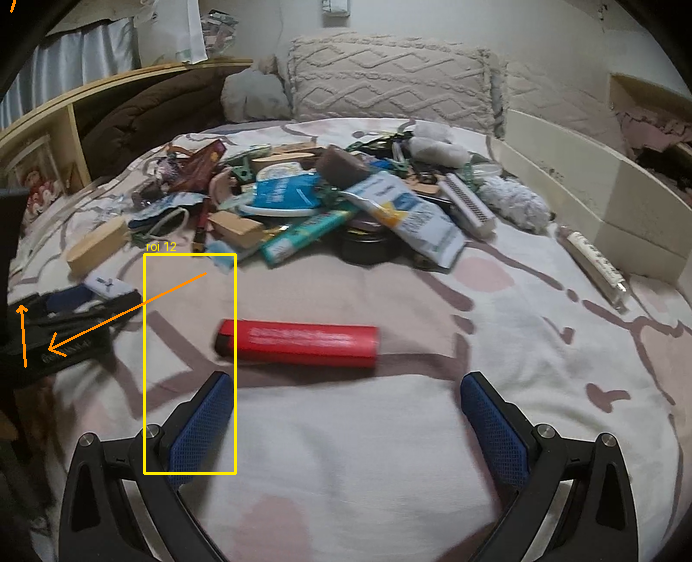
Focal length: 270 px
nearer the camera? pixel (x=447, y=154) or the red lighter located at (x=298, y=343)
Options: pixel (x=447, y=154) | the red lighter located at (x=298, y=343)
the red lighter located at (x=298, y=343)

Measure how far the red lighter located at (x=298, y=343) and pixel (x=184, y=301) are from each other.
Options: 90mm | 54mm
90mm

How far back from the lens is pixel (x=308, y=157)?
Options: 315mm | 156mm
315mm

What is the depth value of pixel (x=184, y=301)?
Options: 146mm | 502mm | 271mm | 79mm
146mm

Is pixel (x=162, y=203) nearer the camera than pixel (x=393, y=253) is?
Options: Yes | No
No

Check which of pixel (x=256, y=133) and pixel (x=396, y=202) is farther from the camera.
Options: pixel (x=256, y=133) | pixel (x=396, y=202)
pixel (x=256, y=133)

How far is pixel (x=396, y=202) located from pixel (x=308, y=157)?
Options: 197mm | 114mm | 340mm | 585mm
197mm

